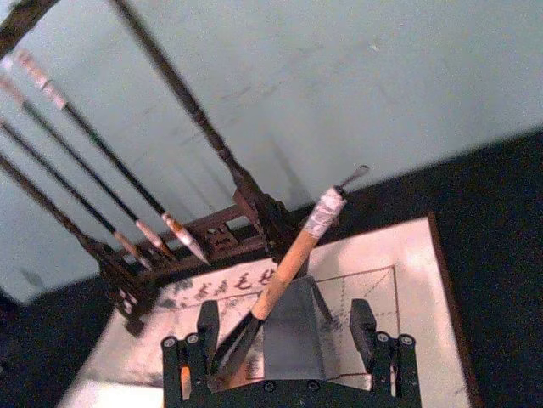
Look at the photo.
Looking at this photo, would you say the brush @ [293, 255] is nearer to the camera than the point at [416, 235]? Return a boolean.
true
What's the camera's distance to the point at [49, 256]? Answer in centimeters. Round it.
approx. 73 cm
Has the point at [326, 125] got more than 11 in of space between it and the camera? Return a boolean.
true
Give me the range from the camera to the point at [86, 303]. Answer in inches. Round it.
approx. 25 in
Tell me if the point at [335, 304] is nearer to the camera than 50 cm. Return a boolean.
true
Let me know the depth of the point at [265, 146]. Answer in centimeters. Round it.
approx. 44 cm
